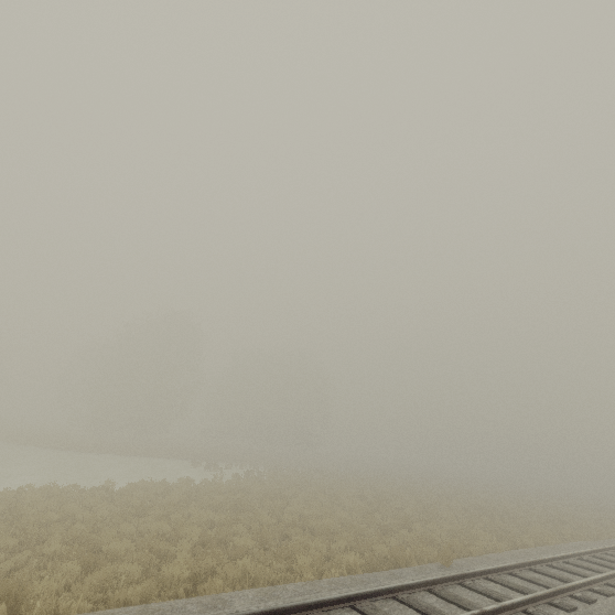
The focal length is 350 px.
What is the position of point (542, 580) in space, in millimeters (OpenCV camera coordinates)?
(6632, 7727, 10069)

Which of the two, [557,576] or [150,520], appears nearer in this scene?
[557,576]

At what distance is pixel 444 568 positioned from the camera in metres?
10.9

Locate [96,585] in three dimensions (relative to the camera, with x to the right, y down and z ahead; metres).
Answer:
(-4.48, 5.96, 7.81)

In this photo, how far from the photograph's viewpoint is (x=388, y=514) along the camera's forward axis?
1875cm

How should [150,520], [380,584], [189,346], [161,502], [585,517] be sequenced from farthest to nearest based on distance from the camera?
1. [189,346]
2. [585,517]
3. [161,502]
4. [150,520]
5. [380,584]

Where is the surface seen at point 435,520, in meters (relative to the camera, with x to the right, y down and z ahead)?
(6.57, 10.97, 18.25)

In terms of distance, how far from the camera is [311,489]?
24.0 meters

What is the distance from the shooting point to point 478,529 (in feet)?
53.1

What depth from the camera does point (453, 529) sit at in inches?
634

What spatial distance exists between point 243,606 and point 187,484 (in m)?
14.6

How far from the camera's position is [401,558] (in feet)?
37.9

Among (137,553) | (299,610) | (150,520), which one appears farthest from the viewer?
(150,520)

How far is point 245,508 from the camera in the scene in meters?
16.3

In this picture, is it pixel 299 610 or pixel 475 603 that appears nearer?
pixel 299 610

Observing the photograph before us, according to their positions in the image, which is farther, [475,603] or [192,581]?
[192,581]

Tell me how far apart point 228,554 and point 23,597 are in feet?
17.5

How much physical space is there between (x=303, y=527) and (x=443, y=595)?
7.71 metres
